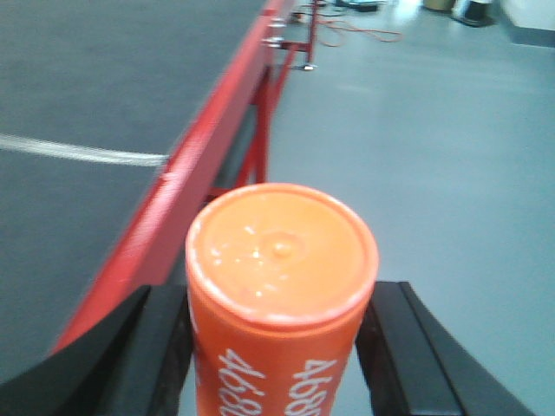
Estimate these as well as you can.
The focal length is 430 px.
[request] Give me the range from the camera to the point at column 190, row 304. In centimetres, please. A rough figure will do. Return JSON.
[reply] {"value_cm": 10}
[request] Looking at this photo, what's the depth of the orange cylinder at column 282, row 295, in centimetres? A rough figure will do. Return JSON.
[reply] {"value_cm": 9}
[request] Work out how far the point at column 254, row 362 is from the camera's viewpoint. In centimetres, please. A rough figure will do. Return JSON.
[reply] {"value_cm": 9}
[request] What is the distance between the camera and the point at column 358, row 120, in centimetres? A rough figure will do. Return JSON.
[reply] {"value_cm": 219}
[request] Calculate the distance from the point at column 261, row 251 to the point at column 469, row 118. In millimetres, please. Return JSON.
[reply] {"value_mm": 2392}
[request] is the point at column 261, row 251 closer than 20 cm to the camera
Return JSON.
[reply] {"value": true}
